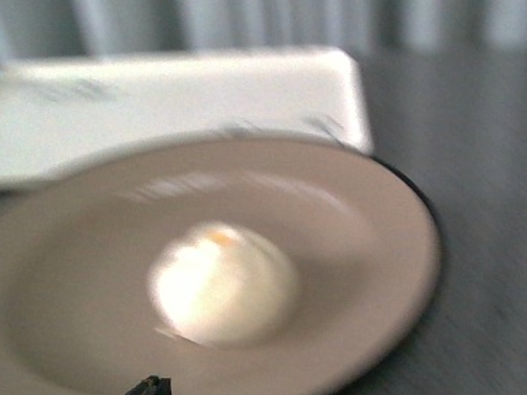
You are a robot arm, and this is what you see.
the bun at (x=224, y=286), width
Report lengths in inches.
About 2.1 in across.

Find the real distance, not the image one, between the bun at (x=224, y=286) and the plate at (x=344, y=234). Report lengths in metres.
I'd say 0.077 m.

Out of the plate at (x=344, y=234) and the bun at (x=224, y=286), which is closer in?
It looks like the bun is nearer.

